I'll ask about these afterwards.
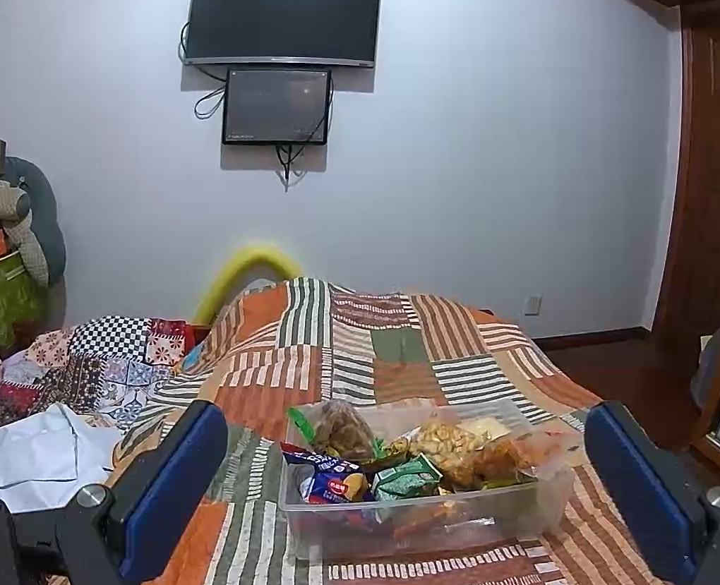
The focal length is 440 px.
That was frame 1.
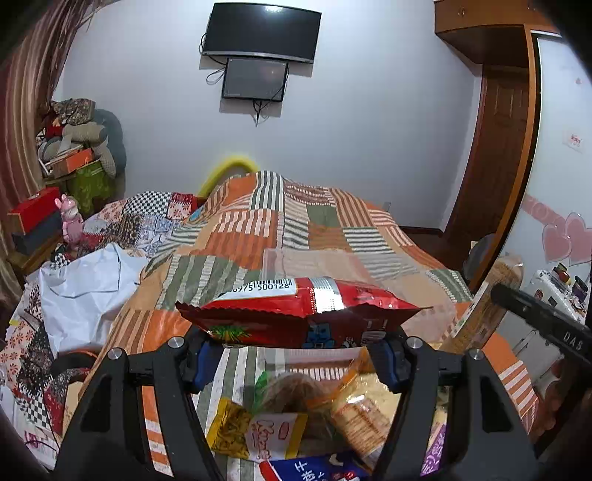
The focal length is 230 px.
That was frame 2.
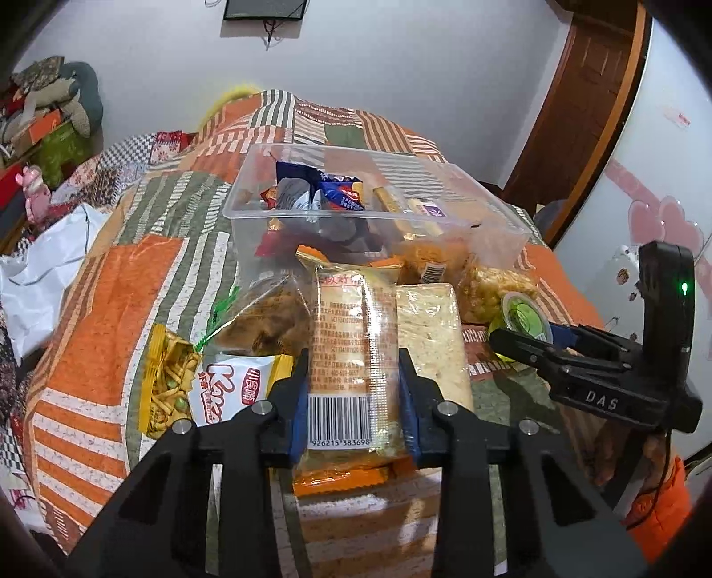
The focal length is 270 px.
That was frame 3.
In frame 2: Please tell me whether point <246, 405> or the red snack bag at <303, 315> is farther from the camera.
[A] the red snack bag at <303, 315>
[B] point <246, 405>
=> B
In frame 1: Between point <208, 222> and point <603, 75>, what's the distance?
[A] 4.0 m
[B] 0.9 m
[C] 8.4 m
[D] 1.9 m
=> D
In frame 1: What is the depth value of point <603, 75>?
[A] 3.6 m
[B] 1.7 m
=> B
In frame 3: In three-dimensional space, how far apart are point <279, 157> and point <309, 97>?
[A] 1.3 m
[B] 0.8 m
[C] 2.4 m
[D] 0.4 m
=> A
